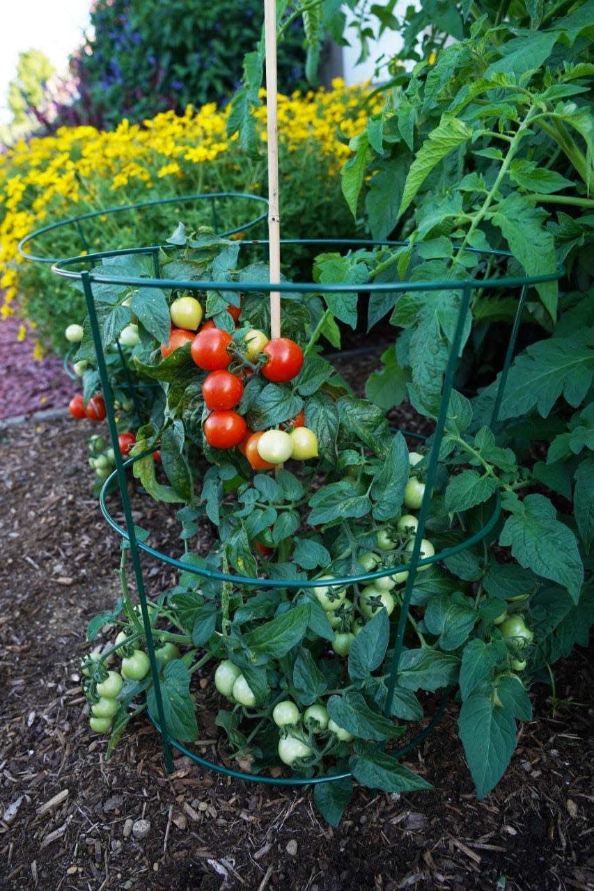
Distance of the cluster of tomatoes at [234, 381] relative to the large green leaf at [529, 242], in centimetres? I get 25.6 cm.
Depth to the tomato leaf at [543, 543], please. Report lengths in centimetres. Close to 71.0 cm.
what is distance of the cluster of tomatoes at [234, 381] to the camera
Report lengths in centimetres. Its depth is about 70.5 cm.
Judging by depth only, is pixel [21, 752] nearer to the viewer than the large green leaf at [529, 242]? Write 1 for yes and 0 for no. 0
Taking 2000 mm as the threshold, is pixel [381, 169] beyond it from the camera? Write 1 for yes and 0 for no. 0
